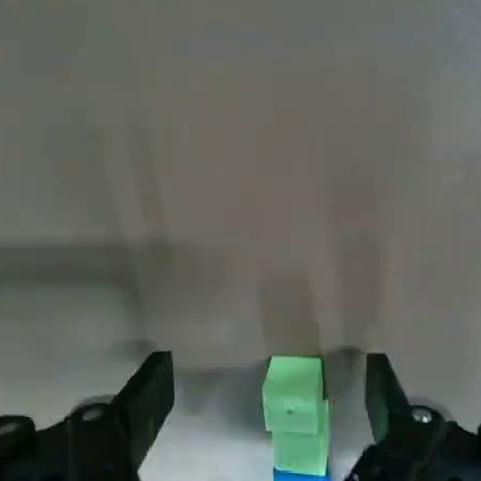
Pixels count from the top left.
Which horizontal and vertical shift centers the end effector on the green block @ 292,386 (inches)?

0.3 inches to the right, then 0.1 inches down.

